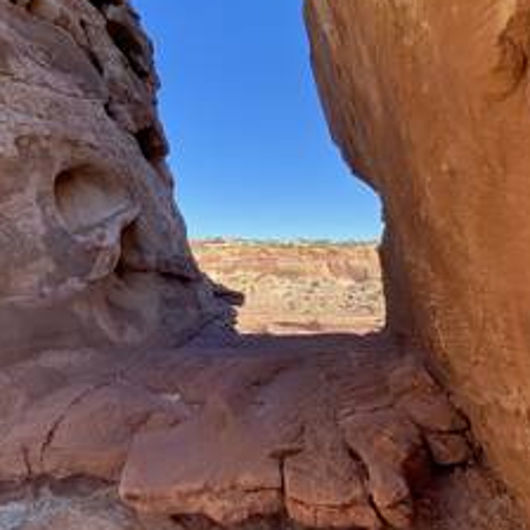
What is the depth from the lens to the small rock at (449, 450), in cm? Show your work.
Opposite edges: (429, 449), (472, 450)
Actual size parallel to the image plane ≈ 23.7 cm
Size in the image = √((472 - 429)² + (450 - 449)²) = 43 px
Focal length ≈ 500 px
Depth = focal length × actual size / size in the image = 500 × 23.7 / 43 = 275.6 cm
